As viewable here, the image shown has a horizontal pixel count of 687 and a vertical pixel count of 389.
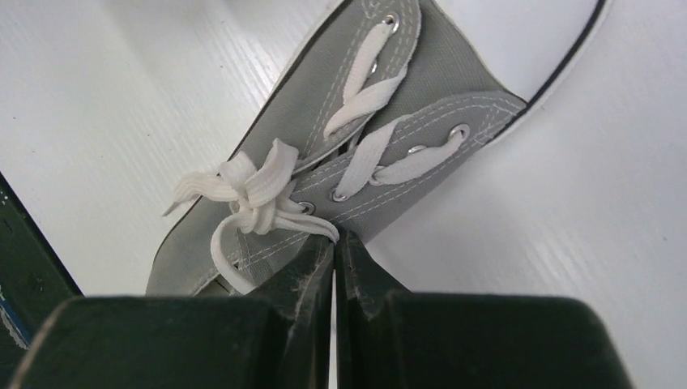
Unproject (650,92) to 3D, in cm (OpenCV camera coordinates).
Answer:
(13.4, -4.4, 15.0)

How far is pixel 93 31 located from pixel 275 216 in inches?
6.78

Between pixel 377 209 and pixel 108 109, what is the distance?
0.593 feet

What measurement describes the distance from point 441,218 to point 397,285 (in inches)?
3.96

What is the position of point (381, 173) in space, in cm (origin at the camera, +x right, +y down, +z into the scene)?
(1.6, -0.7, 13.6)

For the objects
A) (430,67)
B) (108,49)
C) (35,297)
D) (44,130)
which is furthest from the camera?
(35,297)

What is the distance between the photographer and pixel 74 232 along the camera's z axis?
9.33 inches

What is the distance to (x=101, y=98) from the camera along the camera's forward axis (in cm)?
21.2

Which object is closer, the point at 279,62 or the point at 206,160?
the point at 279,62

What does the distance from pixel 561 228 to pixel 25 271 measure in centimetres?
35.1

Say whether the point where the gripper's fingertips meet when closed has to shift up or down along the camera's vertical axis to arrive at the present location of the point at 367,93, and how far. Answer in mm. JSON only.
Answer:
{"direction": "up", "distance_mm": 56}

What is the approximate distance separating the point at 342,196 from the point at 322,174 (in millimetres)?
12

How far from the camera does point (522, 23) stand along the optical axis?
156 millimetres

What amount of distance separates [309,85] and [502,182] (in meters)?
0.104

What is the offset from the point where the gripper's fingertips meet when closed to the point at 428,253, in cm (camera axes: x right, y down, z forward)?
(4.9, 1.4, 3.7)

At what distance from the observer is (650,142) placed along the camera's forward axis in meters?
0.154

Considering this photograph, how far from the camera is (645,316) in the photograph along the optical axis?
168mm

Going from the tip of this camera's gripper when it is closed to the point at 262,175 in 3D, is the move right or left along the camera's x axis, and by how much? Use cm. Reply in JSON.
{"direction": "left", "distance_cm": 2.7}

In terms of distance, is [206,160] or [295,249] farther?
[206,160]

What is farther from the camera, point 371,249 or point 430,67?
point 371,249

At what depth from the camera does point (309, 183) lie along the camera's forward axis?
5.42 inches

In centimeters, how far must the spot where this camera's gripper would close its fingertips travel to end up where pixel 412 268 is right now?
6.3

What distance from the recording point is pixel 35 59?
0.710 ft

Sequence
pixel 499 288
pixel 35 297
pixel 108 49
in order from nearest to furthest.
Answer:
pixel 499 288 < pixel 108 49 < pixel 35 297

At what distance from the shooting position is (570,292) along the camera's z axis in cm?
17.4

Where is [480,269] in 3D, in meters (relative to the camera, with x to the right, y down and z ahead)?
(0.073, 0.040, 0.182)

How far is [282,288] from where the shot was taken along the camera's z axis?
0.084m
